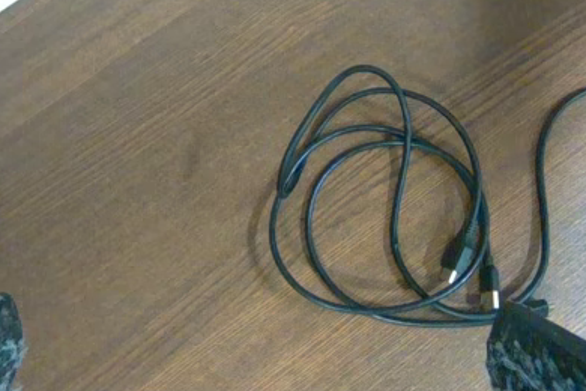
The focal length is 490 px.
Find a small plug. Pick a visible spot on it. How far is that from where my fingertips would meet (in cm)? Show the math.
Where the fingertips would meet: pixel (258, 325), depth ≈ 9.5 cm
Small plug: pixel (489, 272), depth ≈ 38.2 cm
Forward = object depth − fingertip depth = 38.2 − 9.5 = 28.7 cm
Right of the fingertips ≈ 17.8 cm
Down from the fingertips ≈ 6.1 cm
Distance = √(forward² + right² + down²) = √(28.7² + 17.8² + 6.1²) = 34.3 cm
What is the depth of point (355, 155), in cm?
43.2
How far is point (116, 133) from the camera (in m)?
0.48
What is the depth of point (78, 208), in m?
0.46
